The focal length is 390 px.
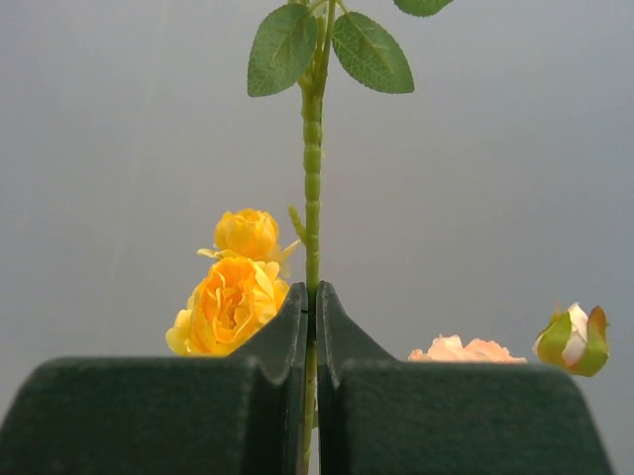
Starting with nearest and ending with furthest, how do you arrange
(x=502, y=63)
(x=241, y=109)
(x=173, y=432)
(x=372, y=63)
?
1. (x=173, y=432)
2. (x=372, y=63)
3. (x=502, y=63)
4. (x=241, y=109)

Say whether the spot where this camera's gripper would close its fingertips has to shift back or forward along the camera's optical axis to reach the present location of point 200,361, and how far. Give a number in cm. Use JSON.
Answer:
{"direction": "back", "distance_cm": 11.4}

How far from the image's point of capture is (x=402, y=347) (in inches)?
17.93

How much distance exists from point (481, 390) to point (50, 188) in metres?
0.72

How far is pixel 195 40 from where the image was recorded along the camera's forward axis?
532mm

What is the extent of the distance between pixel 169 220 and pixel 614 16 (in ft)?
1.91

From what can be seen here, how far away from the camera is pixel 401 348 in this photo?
1.495ft

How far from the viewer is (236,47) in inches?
20.43

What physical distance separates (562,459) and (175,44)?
626 millimetres

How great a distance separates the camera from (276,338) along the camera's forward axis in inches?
3.58

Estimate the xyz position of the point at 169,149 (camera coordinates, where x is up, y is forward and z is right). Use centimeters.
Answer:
(12.9, 54.5, -20.7)

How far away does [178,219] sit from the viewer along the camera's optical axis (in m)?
0.54

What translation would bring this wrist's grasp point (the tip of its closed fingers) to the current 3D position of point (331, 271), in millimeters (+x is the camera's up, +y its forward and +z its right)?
(-18, 335, 19)

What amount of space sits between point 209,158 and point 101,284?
0.837ft

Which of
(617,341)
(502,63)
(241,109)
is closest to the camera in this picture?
(617,341)

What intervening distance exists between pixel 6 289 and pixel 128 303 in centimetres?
24.2

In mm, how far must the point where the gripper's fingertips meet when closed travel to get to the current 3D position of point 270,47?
85

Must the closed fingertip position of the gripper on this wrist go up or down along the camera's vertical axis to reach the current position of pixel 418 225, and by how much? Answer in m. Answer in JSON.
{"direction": "up", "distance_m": 0.039}

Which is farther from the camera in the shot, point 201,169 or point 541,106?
point 201,169

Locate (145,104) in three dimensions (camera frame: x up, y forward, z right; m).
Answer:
(0.197, 0.552, -0.246)

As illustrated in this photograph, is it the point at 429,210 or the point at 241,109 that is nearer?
the point at 429,210

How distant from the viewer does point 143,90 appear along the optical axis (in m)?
0.55

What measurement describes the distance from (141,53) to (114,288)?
343mm

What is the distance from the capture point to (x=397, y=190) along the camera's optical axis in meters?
0.47

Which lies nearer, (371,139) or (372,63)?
(372,63)

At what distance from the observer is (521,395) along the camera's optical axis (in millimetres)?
32

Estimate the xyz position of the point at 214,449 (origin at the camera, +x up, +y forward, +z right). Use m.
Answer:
(-0.016, 0.030, -0.008)
